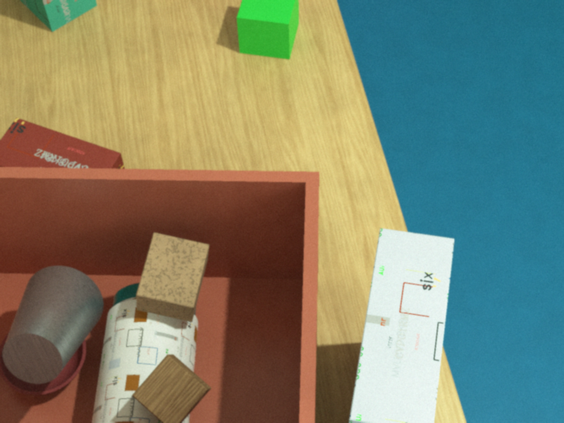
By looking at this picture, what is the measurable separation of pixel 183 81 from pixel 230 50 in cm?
7.1

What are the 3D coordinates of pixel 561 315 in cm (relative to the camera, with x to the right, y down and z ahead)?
(49.6, 18.5, 177.7)

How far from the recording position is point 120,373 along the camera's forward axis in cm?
85.8

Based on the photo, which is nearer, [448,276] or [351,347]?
[448,276]

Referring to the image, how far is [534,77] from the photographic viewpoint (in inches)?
82.07

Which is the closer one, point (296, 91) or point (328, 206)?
point (328, 206)

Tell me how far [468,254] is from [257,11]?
0.871 metres

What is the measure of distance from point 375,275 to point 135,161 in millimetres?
407

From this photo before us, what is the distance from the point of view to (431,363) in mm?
726

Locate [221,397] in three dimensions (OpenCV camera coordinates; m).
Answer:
(-0.056, 0.173, 0.929)

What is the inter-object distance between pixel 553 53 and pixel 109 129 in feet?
4.229

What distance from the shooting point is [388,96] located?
2065 millimetres

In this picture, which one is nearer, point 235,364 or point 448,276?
point 448,276

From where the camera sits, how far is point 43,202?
0.899 meters

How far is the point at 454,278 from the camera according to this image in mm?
1823

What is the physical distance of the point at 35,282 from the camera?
901 millimetres

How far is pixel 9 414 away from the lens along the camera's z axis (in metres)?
0.925
